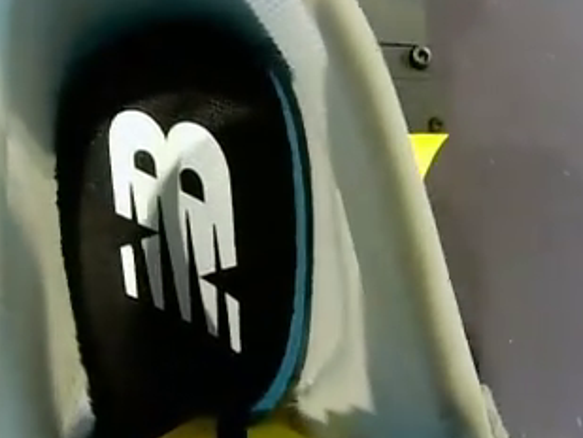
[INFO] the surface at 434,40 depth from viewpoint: 0.13m
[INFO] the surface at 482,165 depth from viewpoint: 0.13m
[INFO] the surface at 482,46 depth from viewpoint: 0.13m
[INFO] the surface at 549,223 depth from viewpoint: 0.13m
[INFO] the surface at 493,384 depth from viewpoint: 0.13m
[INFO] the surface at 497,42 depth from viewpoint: 0.13m
